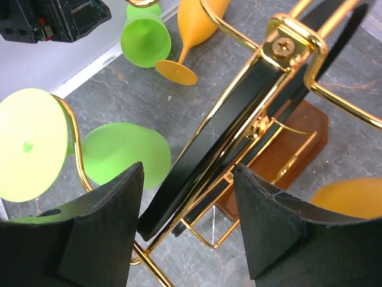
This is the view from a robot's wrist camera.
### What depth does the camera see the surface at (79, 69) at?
Roughly 542 millimeters.

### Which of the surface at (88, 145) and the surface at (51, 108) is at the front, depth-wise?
The surface at (51, 108).

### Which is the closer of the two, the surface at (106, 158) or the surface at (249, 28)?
The surface at (106, 158).

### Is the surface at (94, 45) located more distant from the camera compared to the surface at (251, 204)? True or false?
True.

